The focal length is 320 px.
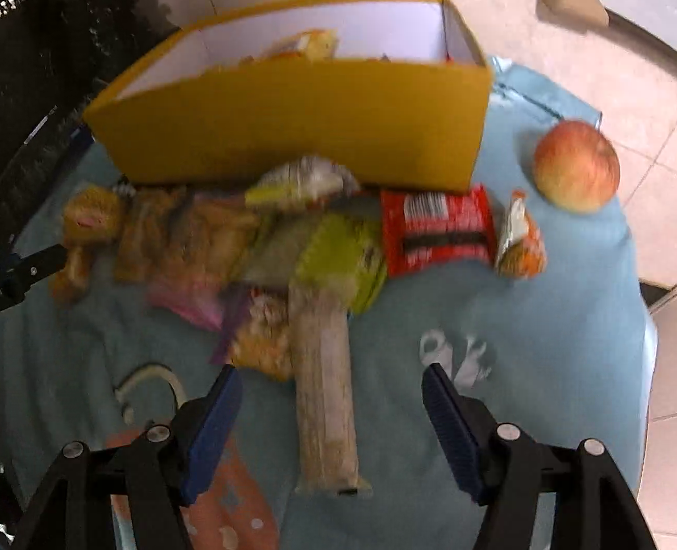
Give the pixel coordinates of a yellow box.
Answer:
(296, 119)

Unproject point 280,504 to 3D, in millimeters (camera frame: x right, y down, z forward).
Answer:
(-35, 139, 155)

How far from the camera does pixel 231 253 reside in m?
0.218

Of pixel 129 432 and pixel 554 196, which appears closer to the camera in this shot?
pixel 129 432

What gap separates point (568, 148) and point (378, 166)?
5.85 inches

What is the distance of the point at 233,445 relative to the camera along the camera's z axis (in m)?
0.176

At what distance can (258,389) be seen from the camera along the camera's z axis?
0.192 meters

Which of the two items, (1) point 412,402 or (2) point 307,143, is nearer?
(1) point 412,402

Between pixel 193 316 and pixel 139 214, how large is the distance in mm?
126

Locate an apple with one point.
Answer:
(575, 167)

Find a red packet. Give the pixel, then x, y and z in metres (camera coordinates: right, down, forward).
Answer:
[437,230], at (0.066, -0.030, 0.205)

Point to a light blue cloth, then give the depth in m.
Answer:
[520, 321], 0.188 m

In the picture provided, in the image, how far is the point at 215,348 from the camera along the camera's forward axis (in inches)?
7.99

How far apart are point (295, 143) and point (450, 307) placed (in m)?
0.154

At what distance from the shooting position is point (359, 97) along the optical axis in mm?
165

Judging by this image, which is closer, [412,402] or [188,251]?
[412,402]

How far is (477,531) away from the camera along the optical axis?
5.03 inches

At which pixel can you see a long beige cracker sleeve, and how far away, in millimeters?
(325,395), 162 millimeters

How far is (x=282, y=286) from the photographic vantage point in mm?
204

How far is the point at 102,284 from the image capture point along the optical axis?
0.819ft

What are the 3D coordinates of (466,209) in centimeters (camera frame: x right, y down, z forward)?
(8.9, -4.6, 20.7)

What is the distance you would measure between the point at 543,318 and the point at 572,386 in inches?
2.07
